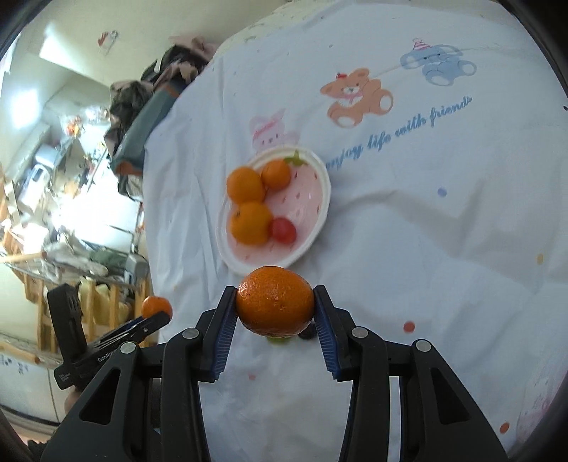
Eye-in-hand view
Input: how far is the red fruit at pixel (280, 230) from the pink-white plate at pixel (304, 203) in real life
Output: A straight line from the pink-white plate at pixel (304, 203) to the red fruit at pixel (280, 230) would be 2.1 inches long.
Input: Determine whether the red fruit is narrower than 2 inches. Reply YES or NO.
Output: YES.
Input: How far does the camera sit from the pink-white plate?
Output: Relative to the camera, the pink-white plate sits at a depth of 11.4 inches.
